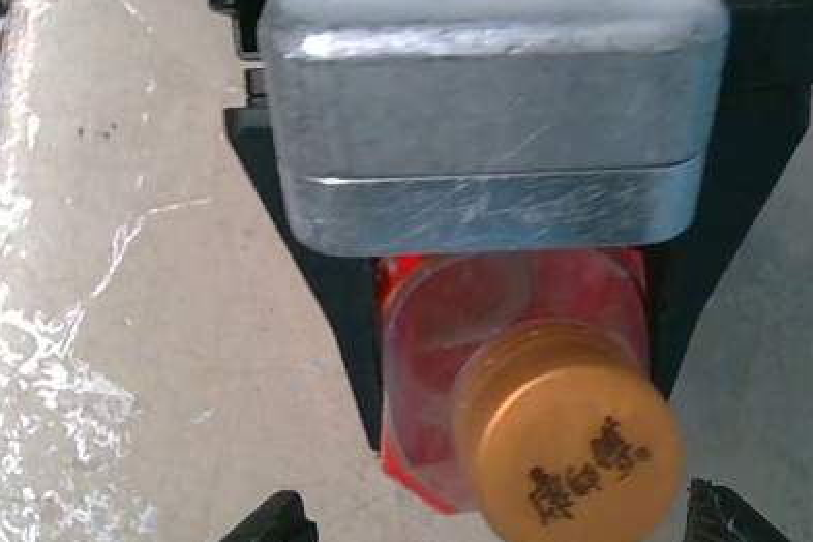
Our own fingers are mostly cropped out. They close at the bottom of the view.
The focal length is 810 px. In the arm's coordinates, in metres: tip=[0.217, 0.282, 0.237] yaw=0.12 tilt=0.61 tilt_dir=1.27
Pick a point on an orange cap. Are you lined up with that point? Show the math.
Orange cap: pixel (567, 462)
Going straight down, the gripper lands at: (477, 508)
Error right in the image ~ 0.011 m
Error up in the image ~ 0.006 m
Image right, in the arm's axes = (cos(yaw), sin(yaw)) = (cos(0.12), sin(0.12)) = (0.993, 0.120)
Image up, in the arm's axes = (-sin(yaw), cos(yaw)) = (-0.120, 0.993)
Move = error right * image right + error up * image up = 0.011 * (0.993, 0.120) + 0.006 * (-0.120, 0.993) = (0.010, 0.007) m
Goal = tip + move = (0.217, 0.282) + (0.010, 0.007) = (0.227, 0.289) m
Length of the move = sqrt(0.010**2 + 0.007**2) = 0.012 m
Lined up (within 0.02 m)? 0.012 < 0.02, so yes
